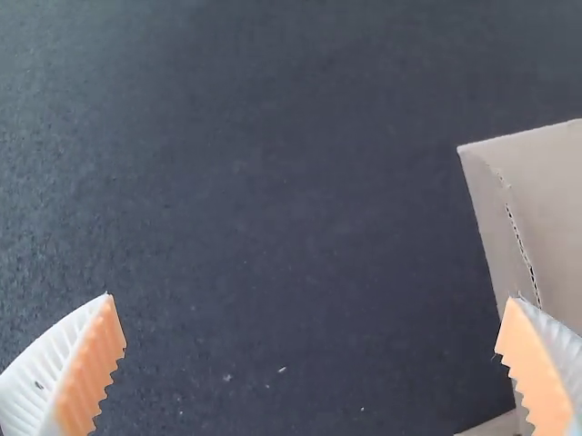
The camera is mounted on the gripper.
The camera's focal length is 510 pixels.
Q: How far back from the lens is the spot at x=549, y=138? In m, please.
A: 0.197 m
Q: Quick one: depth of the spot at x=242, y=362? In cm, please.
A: 28.0 cm
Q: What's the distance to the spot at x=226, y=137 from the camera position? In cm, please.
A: 33.9 cm
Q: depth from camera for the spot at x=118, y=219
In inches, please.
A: 12.4 in
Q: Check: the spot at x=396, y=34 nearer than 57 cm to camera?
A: yes
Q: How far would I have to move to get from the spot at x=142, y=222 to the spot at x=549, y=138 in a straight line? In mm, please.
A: 250 mm
